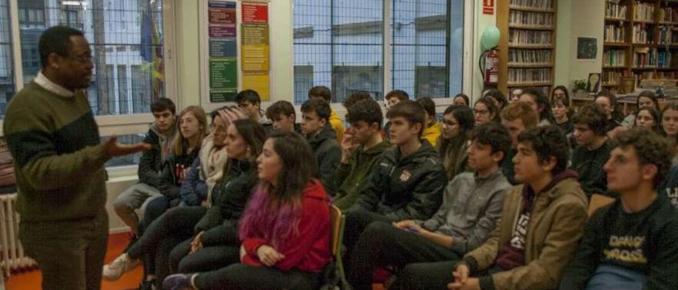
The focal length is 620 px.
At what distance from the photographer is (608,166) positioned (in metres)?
2.13

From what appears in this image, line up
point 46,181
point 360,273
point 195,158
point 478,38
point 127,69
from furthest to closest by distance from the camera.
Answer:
point 478,38, point 127,69, point 195,158, point 360,273, point 46,181

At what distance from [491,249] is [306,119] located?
75.1 inches

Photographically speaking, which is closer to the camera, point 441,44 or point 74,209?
point 74,209

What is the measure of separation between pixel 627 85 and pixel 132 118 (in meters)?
6.46

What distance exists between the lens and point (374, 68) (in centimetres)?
650

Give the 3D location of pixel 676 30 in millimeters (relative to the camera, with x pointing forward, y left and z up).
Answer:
(9000, -4865, 1652)

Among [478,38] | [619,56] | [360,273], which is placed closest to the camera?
[360,273]

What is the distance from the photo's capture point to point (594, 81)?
25.7 feet

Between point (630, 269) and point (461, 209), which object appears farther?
point (461, 209)

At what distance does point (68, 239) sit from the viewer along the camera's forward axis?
77.1 inches

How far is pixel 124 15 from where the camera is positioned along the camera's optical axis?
500 centimetres

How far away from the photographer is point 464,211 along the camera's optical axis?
2746 mm

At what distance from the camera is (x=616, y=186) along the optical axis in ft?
6.82

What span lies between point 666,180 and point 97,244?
7.53 ft

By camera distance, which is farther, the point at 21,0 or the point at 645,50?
the point at 645,50

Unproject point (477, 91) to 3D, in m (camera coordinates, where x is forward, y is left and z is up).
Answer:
(6.95, -1.54, 0.60)

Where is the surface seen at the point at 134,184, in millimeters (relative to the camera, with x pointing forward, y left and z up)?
(4629, 1513, -292)

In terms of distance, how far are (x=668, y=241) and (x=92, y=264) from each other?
1.87 metres

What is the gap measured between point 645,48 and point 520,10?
2.72 m

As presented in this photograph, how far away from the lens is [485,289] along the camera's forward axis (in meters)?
2.33

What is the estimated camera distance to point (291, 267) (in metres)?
2.50

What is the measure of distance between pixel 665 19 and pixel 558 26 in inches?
94.4
